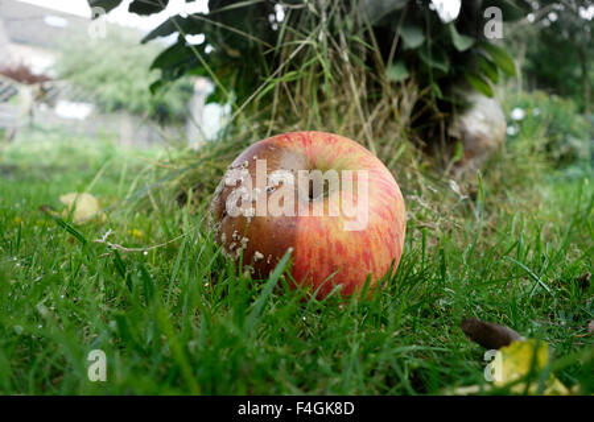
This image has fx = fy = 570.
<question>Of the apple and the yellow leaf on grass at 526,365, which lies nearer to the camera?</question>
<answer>the yellow leaf on grass</answer>
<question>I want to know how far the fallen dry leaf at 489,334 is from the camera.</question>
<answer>19.8 centimeters</answer>
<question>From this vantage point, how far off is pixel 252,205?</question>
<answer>24.4 centimeters</answer>
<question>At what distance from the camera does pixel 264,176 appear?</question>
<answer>25.2 centimeters</answer>
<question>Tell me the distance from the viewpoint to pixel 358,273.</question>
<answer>24.0 centimeters</answer>
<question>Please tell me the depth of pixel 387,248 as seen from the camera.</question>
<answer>24.7 centimeters</answer>
